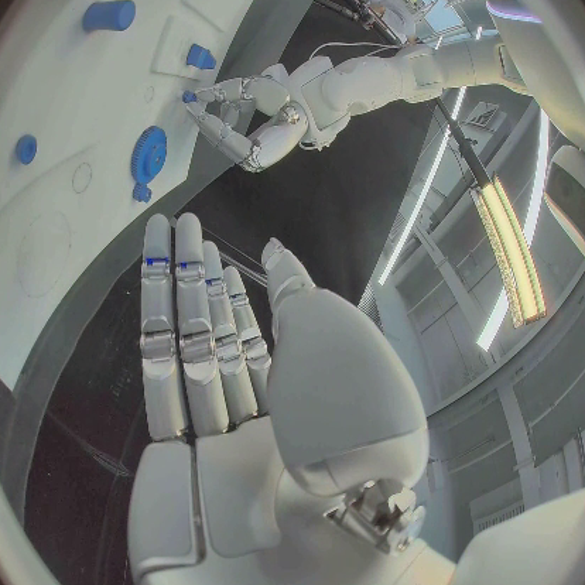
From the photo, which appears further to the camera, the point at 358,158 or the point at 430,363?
the point at 430,363

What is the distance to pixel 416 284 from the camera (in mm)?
2630

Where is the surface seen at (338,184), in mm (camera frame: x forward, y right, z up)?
(873, 226, 430)

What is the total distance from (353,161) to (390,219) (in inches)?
13.88

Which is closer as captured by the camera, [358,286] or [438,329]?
[358,286]

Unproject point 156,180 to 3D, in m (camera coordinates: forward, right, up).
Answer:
(0.226, -0.205, 0.137)

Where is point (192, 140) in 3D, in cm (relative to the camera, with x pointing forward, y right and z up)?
(27.8, -18.0, 22.2)

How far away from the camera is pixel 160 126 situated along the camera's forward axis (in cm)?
17.2

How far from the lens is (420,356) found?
81.26 inches

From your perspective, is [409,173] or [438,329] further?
[438,329]

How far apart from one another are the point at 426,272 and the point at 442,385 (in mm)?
1385

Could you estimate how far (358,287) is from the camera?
115.6 centimetres

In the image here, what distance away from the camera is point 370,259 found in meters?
1.077

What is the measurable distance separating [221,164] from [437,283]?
2.942 meters

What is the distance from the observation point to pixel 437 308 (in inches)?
87.69

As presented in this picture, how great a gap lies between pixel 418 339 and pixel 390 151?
2.273 m

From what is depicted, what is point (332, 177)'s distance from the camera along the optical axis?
0.858 meters

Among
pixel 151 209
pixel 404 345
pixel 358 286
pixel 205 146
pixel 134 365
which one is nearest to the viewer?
pixel 151 209

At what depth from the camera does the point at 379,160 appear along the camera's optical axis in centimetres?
82.9

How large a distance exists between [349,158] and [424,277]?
2469mm

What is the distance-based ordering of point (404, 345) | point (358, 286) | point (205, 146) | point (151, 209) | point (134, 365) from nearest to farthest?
point (151, 209) < point (205, 146) < point (134, 365) < point (358, 286) < point (404, 345)

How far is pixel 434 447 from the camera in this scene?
1.305 meters

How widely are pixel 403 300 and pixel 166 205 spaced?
3.174 meters
